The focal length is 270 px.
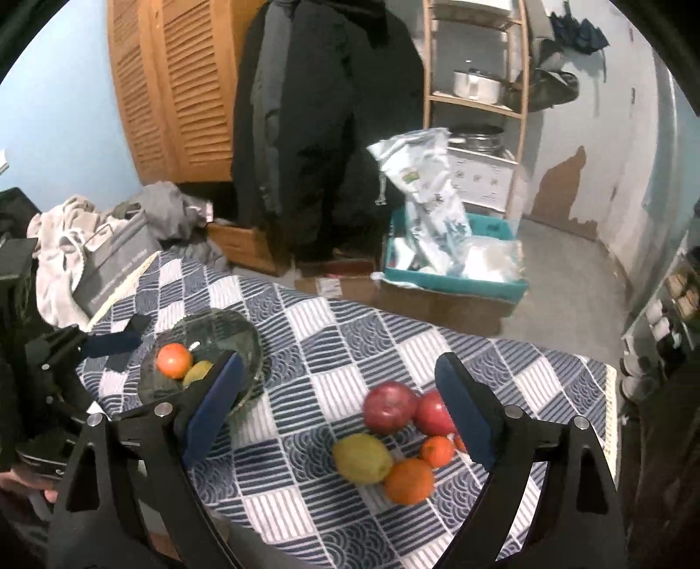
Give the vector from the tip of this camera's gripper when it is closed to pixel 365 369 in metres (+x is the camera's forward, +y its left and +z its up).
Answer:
(0.268, -0.039, -0.095)

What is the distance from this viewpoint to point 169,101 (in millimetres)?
650

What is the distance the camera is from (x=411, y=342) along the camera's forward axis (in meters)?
0.411

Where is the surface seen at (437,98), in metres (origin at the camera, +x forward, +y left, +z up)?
(0.585, -0.274, 0.512)

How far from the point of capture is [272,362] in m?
0.410

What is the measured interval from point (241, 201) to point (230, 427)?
635 millimetres

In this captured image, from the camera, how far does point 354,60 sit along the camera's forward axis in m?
0.473

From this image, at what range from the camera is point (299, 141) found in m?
0.544

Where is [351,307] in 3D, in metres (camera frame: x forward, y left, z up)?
(0.464, -0.023, -0.043)

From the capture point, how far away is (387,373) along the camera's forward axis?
15.39 inches

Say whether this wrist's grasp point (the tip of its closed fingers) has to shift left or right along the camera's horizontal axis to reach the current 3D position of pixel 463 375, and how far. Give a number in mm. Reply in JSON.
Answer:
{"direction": "right", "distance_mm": 45}

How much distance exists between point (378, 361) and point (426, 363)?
0.249 feet

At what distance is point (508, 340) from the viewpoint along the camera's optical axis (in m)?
0.384

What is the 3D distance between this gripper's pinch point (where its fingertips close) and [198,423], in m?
0.076

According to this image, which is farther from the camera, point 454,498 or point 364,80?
point 364,80

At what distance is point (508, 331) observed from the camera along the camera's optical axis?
2.740 ft

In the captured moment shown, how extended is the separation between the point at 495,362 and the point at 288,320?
35.7 centimetres

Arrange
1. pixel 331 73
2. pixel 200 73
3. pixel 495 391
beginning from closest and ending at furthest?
1. pixel 495 391
2. pixel 331 73
3. pixel 200 73

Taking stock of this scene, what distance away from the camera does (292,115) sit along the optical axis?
521mm

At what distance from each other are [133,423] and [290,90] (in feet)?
2.130

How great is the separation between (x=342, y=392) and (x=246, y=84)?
2.435ft

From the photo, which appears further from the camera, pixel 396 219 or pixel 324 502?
pixel 396 219

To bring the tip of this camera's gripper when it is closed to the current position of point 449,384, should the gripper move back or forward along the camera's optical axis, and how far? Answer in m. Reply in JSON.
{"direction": "back", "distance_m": 0.036}

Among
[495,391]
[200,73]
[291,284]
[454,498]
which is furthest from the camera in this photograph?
[291,284]

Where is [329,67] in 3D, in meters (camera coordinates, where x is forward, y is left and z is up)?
(0.468, 0.020, 0.486)

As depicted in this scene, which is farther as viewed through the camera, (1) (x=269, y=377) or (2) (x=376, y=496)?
(1) (x=269, y=377)

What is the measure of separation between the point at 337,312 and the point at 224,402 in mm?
372
